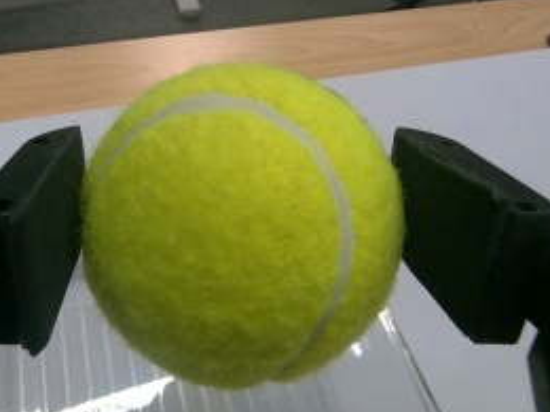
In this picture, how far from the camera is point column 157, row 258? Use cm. ~8.2 centimetres
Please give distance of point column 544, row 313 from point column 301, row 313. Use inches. ~1.6 inches
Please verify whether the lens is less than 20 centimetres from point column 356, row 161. Yep
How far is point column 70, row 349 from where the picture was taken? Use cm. ~20.8 centimetres
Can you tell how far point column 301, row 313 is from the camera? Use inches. ~3.3 inches
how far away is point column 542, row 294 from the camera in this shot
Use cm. ~8.6 centimetres
